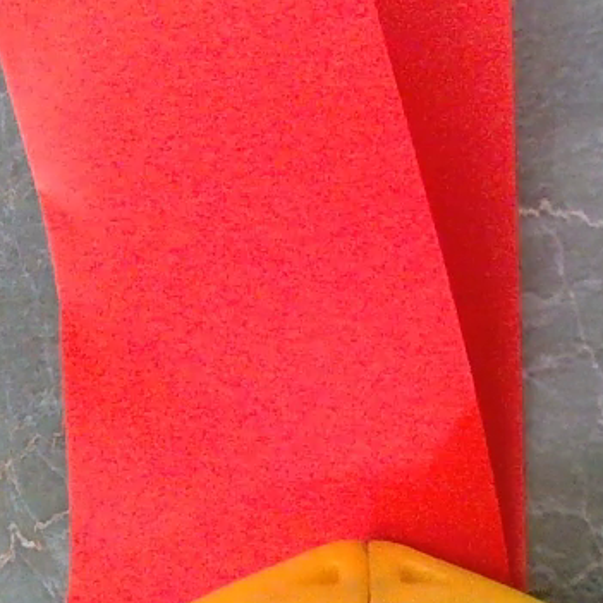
Query: fingers to the red paper @ column 270, row 385 how far
Measure in meters. Answer in JSON.
Result: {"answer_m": 0.030}
